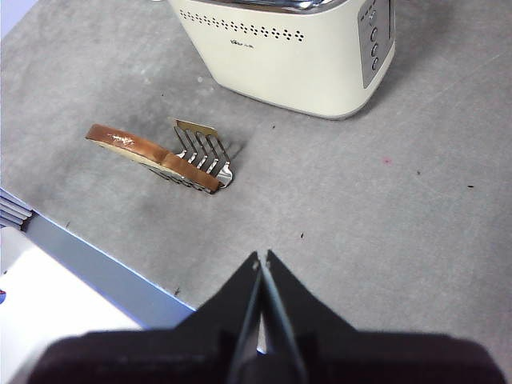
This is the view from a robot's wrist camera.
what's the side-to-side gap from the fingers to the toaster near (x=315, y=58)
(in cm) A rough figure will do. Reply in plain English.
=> The lateral offset of the toaster from the gripper fingertips is 5cm right.
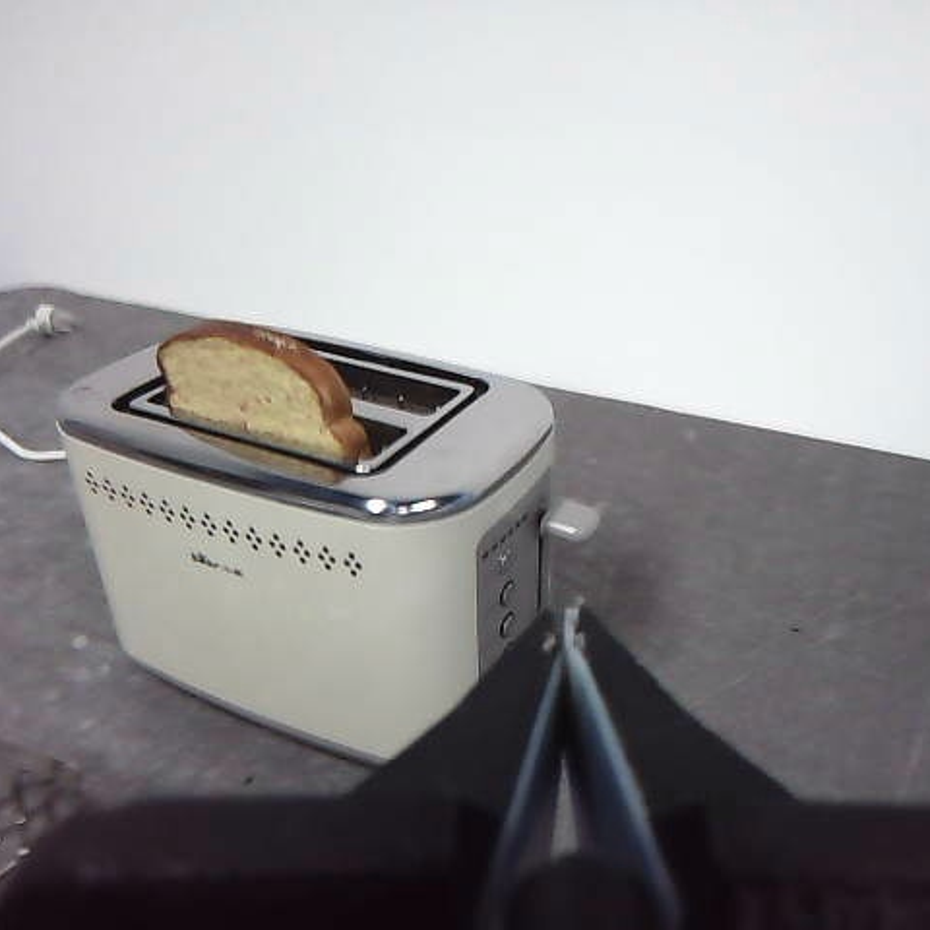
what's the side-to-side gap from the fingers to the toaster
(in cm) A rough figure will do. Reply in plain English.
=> The lateral offset of the toaster from the gripper fingertips is 11cm left.
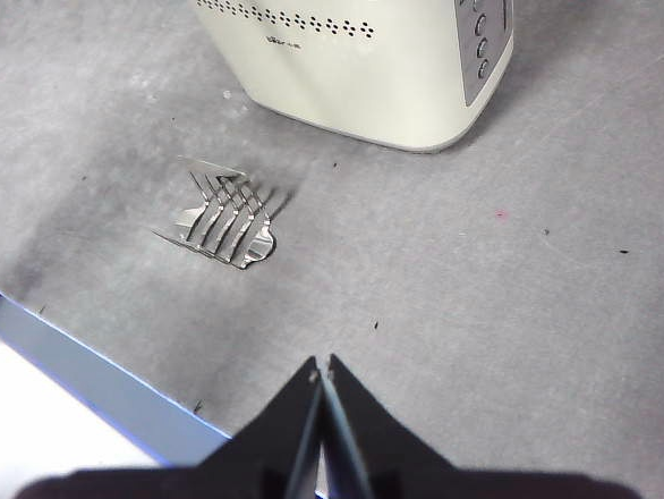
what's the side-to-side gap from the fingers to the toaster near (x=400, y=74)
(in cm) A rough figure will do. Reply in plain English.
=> The lateral offset of the toaster from the gripper fingertips is 5cm right.
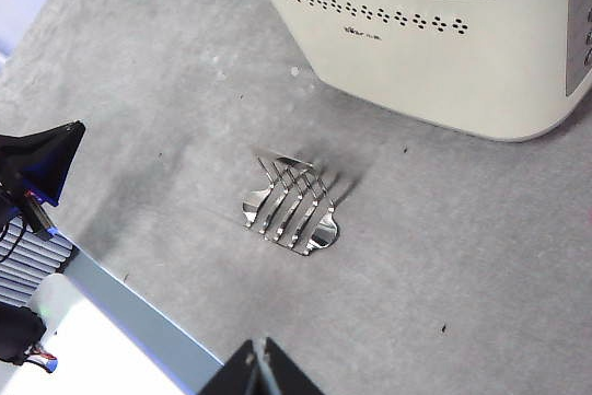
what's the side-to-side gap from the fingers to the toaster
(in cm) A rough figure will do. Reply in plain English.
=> The lateral offset of the toaster from the gripper fingertips is 15cm right.
